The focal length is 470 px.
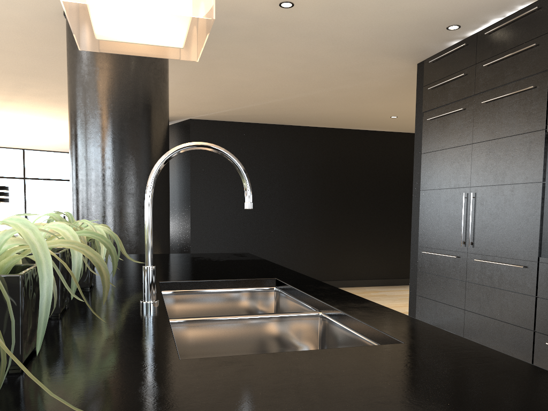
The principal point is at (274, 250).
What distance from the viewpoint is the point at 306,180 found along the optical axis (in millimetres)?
7924

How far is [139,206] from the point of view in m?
3.61

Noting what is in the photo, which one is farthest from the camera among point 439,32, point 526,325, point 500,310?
point 439,32

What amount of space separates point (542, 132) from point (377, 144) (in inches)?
206

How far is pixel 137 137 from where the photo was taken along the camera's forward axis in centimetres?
356

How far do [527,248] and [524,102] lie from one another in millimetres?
999

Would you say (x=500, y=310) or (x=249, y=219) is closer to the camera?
(x=500, y=310)

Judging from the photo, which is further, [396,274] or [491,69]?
[396,274]

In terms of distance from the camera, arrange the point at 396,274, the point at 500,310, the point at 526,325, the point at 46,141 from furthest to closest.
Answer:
the point at 46,141
the point at 396,274
the point at 500,310
the point at 526,325

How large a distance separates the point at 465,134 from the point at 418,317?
67.8 inches

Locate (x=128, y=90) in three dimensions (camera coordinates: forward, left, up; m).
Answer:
(3.48, 1.07, 1.18)

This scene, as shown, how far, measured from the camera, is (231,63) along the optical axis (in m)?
4.58

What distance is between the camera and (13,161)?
1117 cm

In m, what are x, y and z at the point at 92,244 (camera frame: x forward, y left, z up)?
(1.50, 0.58, 0.02)

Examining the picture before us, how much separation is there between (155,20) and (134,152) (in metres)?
1.76

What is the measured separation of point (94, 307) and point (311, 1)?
2.81 metres

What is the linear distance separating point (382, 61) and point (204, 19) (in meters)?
2.85

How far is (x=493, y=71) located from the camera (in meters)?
3.52

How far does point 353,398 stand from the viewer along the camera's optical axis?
63 centimetres

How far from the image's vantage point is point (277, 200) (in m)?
7.82

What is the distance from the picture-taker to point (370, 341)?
103 cm

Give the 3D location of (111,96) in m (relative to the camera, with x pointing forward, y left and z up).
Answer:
(3.41, 1.18, 1.12)
